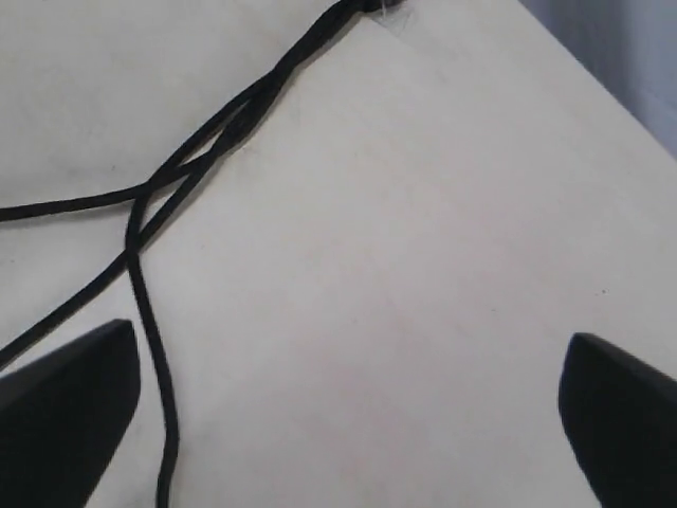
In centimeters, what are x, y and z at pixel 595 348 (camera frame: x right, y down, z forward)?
(5.3, 2.4, 10.7)

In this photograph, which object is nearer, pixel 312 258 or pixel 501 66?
pixel 312 258

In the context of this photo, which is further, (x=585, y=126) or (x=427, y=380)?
(x=585, y=126)

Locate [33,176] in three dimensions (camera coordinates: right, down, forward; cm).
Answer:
(-16.0, -3.0, 27.8)

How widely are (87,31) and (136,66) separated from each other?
0.03 metres

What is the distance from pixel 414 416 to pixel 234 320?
11.7 centimetres

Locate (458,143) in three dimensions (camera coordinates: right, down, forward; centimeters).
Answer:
(8.6, -6.4, 37.2)

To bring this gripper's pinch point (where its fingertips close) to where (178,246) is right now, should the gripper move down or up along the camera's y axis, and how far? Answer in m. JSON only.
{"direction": "up", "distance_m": 0.026}

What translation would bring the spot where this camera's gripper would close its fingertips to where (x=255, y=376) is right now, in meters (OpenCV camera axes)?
(-0.046, 0.044, 0.161)

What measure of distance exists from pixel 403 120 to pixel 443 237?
87 mm

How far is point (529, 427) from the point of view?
32.3 centimetres

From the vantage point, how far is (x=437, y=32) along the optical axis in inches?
15.60

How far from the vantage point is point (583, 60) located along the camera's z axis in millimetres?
614

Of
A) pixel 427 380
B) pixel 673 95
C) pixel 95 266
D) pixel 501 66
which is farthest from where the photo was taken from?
pixel 673 95

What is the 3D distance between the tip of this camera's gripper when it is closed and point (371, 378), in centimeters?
18.9

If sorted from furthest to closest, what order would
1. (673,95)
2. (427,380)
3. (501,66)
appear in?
(673,95) > (501,66) > (427,380)

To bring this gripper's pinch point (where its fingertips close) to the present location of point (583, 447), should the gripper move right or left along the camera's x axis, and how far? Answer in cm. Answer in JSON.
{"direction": "right", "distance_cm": 5.0}

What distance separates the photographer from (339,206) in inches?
12.92

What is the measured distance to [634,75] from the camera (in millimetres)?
584

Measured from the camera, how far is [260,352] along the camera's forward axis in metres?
0.29

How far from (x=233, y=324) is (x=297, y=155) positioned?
0.11 m

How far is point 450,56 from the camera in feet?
1.29

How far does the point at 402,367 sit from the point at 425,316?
0.04 meters

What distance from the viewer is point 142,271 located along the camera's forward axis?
0.920 feet

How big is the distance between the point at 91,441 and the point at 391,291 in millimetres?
234

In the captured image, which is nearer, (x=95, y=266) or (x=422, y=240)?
(x=95, y=266)

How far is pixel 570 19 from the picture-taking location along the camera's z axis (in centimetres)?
59.9
